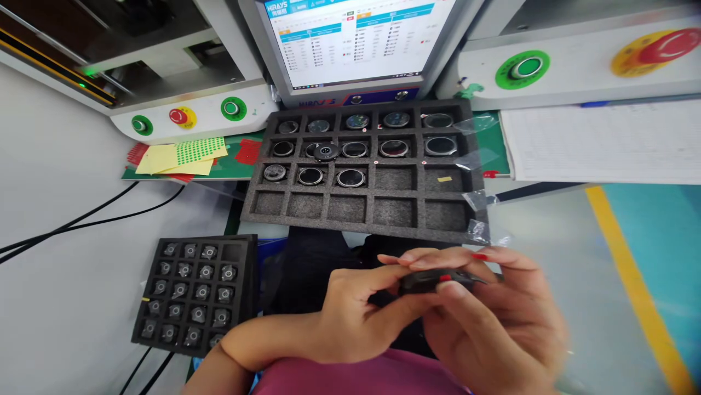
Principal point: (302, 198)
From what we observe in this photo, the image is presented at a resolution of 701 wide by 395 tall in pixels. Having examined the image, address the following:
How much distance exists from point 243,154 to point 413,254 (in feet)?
1.326

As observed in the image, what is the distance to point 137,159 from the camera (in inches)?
18.98

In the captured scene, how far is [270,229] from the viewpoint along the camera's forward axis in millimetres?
1124

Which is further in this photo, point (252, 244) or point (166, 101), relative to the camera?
point (252, 244)

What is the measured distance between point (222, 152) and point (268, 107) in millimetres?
170

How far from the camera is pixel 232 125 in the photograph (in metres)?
0.392

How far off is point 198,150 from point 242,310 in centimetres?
54.9

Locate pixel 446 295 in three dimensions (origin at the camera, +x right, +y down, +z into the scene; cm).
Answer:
(8.5, 7.6, 10.3)

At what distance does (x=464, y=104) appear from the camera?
287 mm

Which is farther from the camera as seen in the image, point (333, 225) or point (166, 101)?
point (166, 101)

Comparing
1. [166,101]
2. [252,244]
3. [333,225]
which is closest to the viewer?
[333,225]

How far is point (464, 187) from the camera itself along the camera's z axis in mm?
259

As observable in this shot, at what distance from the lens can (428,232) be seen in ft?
0.780

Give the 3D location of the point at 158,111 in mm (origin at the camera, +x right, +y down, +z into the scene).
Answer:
(-325, -260, 398)

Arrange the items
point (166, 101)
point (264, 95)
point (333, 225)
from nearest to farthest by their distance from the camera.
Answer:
point (333, 225), point (264, 95), point (166, 101)

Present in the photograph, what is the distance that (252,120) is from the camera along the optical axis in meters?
0.380

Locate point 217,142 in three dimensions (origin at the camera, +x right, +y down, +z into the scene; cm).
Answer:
(-20.5, -18.1, 42.8)

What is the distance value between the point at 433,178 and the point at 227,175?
66.8cm

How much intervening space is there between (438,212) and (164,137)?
2.031 ft

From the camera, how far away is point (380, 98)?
0.333 meters

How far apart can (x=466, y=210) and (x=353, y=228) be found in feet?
0.540

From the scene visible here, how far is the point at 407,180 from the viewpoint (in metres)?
0.284
